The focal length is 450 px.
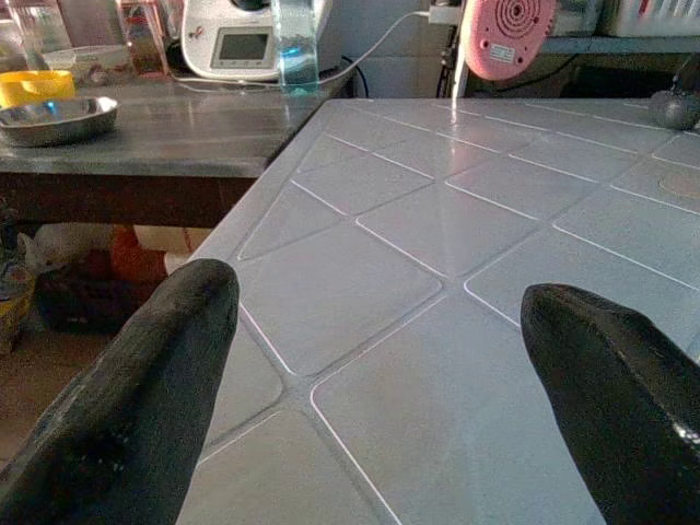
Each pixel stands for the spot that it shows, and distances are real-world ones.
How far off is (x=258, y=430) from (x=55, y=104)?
663mm

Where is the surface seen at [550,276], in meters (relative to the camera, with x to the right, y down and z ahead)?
(0.116, 0.010, 0.257)

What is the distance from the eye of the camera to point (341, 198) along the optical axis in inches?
14.45

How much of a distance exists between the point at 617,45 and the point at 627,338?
757mm

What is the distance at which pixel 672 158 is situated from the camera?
1.440 ft

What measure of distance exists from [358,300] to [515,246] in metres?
0.119

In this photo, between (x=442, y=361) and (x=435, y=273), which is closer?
(x=442, y=361)

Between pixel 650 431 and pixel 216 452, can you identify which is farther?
pixel 216 452

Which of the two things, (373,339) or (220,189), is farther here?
(220,189)

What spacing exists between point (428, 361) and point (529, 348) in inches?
4.05

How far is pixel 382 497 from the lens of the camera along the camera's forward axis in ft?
0.472

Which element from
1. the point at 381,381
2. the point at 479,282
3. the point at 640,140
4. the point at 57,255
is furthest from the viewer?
the point at 57,255

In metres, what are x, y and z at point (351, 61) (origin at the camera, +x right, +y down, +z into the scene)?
(0.000, -0.461, 1.032)

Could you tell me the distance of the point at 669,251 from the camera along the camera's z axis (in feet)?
0.919

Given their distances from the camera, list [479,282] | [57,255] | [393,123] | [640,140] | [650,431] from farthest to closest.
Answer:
[57,255] → [393,123] → [640,140] → [479,282] → [650,431]

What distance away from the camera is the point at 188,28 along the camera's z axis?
33.49 inches

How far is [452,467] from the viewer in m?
0.153

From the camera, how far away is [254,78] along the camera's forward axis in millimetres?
804

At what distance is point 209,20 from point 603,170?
2.512 feet

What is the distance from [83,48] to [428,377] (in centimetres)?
108.0

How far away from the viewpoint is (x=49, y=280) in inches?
49.93

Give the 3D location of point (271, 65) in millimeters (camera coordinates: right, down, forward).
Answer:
(-144, -349, 794)

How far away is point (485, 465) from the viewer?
153 millimetres
